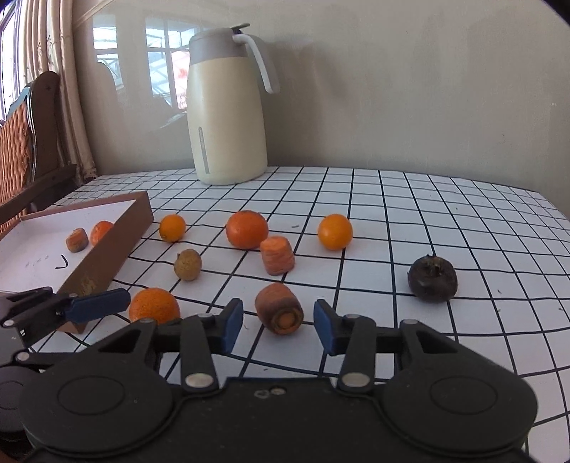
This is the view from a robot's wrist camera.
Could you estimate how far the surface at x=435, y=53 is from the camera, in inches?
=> Its depth is about 12.9 in.
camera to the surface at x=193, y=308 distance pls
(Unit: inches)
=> It's about 8.1 in away.
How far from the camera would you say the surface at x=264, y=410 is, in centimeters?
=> I'd estimate 4.8 cm.
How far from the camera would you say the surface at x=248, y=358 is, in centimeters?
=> I'd say 16.2 cm.
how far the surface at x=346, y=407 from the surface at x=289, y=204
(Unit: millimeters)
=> They're about 319 mm apart.
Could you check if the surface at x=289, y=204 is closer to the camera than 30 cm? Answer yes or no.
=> no
